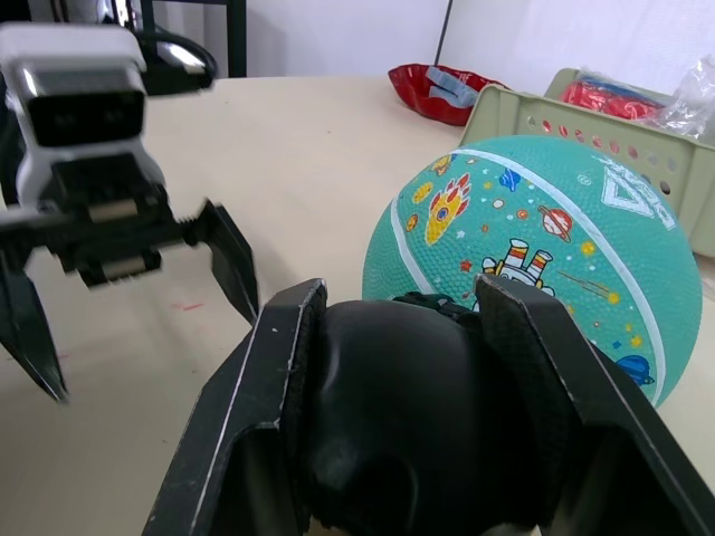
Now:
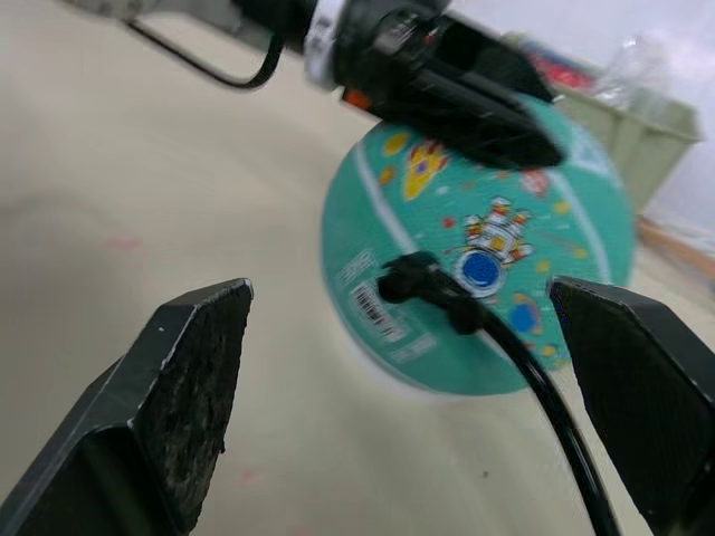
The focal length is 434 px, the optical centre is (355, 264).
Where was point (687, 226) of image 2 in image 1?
out of view
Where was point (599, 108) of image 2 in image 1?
[667, 138]
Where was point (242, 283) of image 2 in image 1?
on the gripper
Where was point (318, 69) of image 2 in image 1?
moved
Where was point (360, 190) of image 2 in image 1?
[390, 240]
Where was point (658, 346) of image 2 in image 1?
on the gripper
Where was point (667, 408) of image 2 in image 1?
on the gripper
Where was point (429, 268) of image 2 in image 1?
moved
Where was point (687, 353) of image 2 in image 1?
on the gripper
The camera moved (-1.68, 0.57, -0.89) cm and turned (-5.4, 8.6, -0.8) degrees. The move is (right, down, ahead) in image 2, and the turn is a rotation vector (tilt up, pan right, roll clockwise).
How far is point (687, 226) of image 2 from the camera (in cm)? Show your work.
Match in image 1: out of view, so can't triangulate
Depth by eye ≈ 54.7 cm
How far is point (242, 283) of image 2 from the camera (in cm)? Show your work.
Match in image 1: it moves with the camera, so can't triangulate
Depth by eye ≈ 9.8 cm
